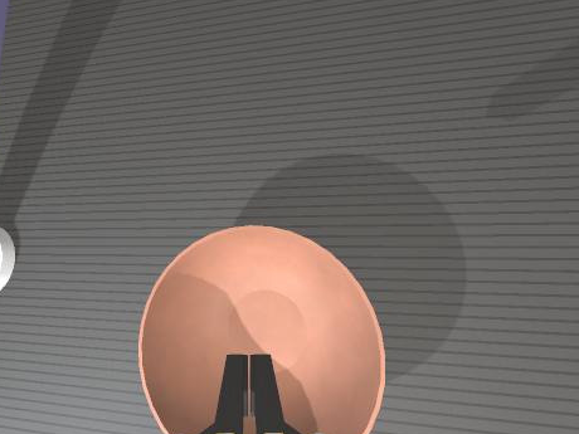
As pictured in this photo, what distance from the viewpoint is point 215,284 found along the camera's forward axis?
30.9cm

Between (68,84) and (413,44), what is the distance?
409 mm

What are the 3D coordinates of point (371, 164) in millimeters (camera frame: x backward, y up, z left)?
(-328, 53, -77)

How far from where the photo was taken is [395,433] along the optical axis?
11.72 inches

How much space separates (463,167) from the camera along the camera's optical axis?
321mm

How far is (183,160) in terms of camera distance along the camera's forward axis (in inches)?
13.60

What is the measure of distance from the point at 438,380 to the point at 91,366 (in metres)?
0.341

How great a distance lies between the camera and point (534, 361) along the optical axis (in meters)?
0.298

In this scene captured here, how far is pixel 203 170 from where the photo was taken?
1.122 ft

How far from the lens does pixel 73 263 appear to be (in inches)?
13.42

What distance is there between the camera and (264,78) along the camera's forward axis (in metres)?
0.349

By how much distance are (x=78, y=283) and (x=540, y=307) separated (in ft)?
1.469

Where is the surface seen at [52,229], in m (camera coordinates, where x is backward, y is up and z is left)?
(-0.348, -0.015, 0.286)

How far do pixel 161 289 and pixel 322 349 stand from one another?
15.4 cm
